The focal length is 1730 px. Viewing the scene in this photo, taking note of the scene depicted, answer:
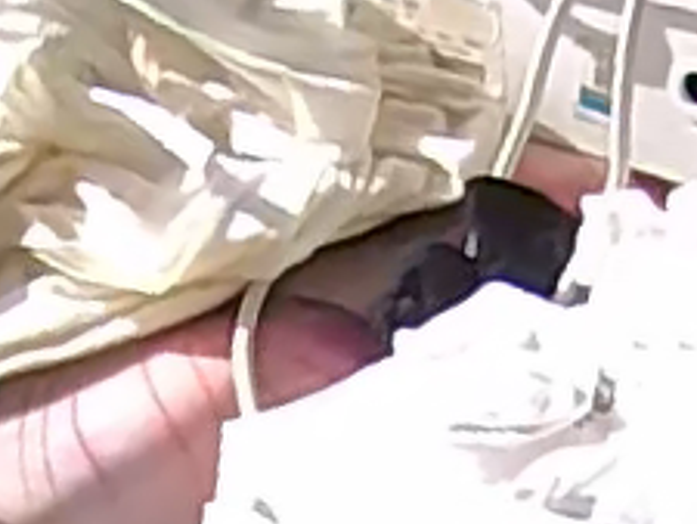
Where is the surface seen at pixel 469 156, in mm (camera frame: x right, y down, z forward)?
(51, -45, 755)

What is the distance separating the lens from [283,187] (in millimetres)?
698

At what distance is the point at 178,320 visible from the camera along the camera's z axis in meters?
0.676

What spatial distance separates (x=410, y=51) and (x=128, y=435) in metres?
0.262

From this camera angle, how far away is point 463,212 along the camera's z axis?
73.2cm

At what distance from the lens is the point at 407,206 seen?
730mm

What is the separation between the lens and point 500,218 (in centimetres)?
70.7

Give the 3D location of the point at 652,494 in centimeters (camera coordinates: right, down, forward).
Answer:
(8.8, 6.8, 52.1)

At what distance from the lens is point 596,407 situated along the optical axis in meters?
0.593

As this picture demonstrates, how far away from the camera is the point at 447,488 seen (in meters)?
0.586

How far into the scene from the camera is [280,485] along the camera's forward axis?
62.2 cm

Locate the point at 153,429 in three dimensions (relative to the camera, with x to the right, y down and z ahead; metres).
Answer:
(-0.072, 0.062, 0.637)

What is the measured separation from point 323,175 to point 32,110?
0.124m

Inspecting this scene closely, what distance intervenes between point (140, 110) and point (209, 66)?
0.063 meters

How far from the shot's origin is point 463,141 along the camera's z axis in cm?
76.2
